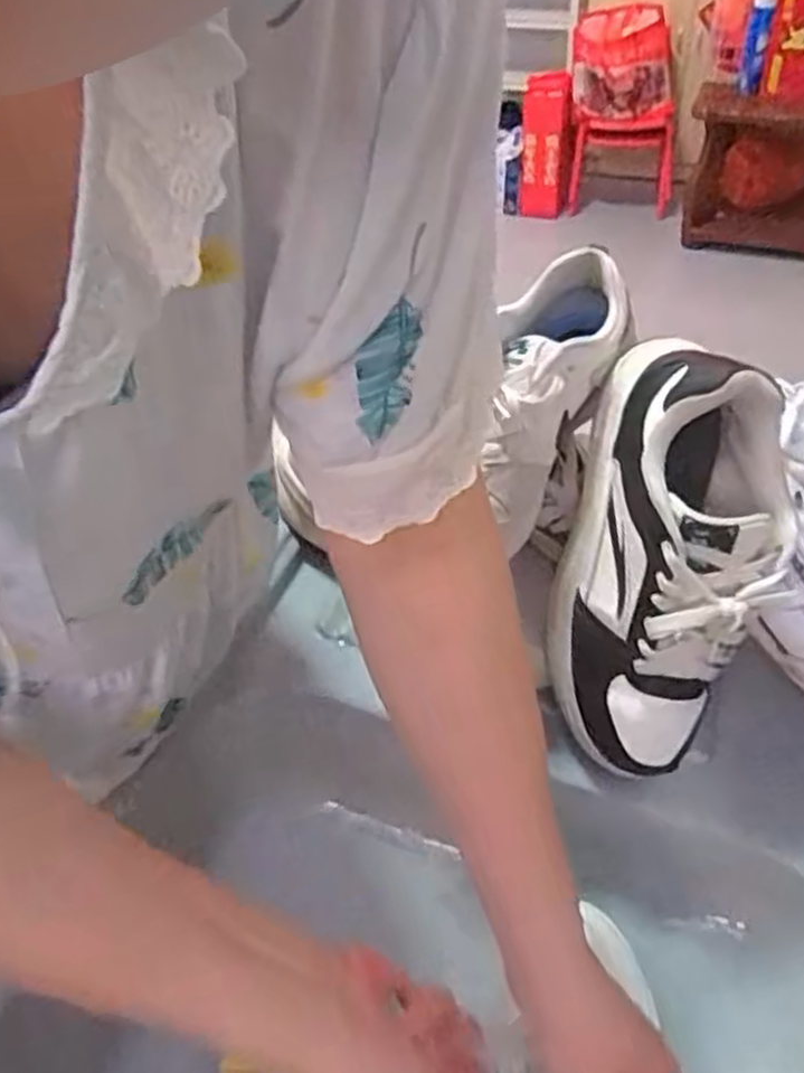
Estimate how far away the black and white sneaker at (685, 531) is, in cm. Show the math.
Opposite edges: (718, 353), (618, 775)
Actual size parallel to the image plane: about 27.0 cm
Apparent size = sqrt((718 - 618)^2 + (775 - 353)^2) = 434 px
Focal length: about 840 px
Depth = focal length * actual size / apparent size = 840 * 27.0 / 434 = 52.3 cm
